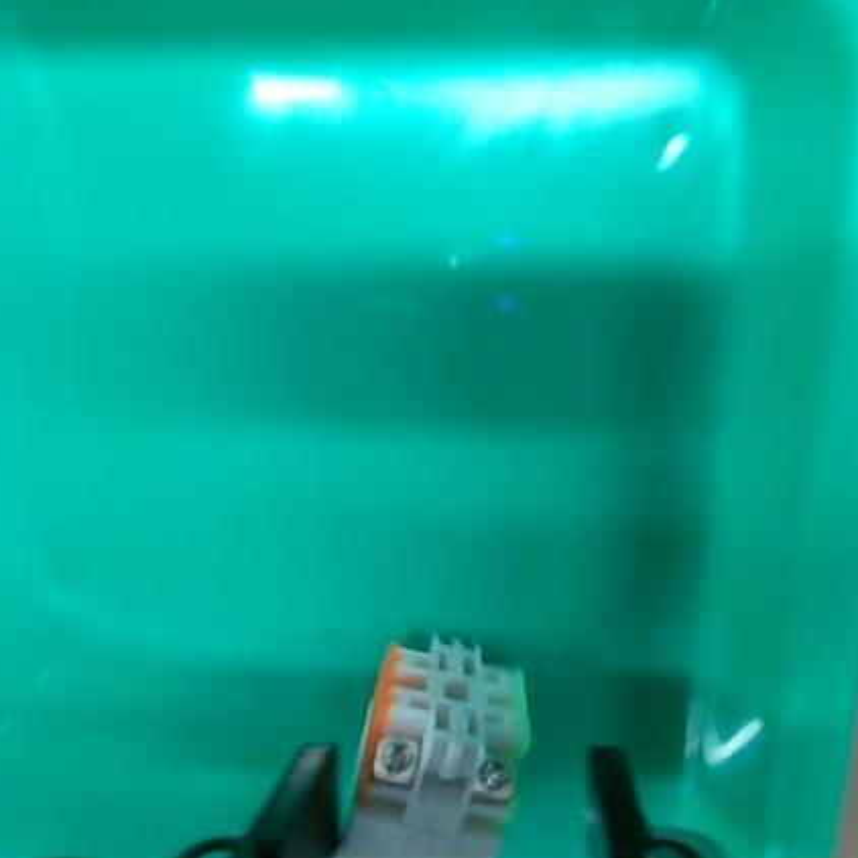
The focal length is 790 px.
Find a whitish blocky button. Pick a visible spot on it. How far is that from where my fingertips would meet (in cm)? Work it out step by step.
Where the fingertips would meet: pixel (461, 788), depth ≈ 16.4 cm
Whitish blocky button: pixel (434, 777), depth ≈ 14.3 cm
Ahead = object depth − fingertip depth = 14.3 − 16.4 = -2.1 cm
Right of the fingertips ≈ -0.4 cm
Down from the fingertips ≈ -1.0 cm
Straight-line distance = √(ahead² + right² + down²) = √((-2.1)² + (-0.4)² + (-1.0)²) = 2.4 cm
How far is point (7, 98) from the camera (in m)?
0.140
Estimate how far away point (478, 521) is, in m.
0.169
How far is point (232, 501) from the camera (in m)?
0.169
